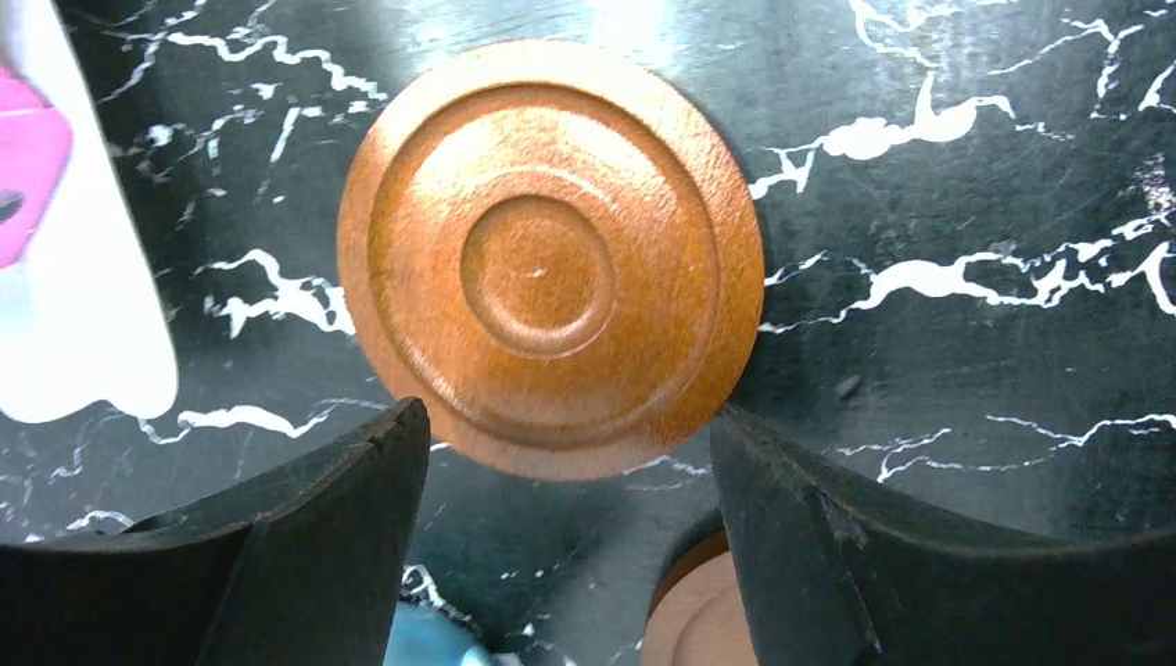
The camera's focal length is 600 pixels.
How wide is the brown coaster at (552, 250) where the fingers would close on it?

Maybe 10.9 centimeters.

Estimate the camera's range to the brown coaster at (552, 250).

The depth is 14.9 centimeters.

